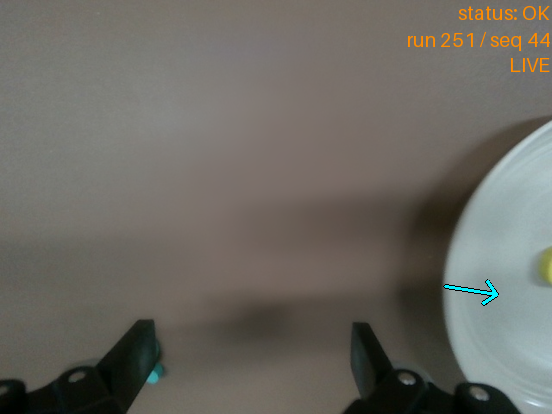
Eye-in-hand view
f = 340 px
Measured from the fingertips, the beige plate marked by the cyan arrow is 5.7 inches away.
